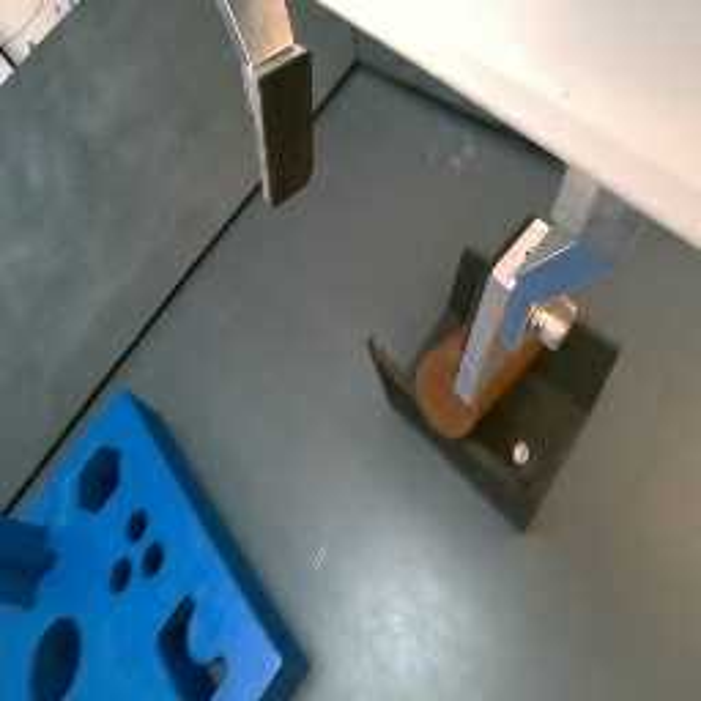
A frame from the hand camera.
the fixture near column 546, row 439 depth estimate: 0.29 m.
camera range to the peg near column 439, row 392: 0.25 m.
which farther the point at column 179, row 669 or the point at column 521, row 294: The point at column 179, row 669.
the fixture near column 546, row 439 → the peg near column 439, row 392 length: 0.10 m.
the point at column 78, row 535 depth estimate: 0.33 m.
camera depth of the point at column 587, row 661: 0.25 m.
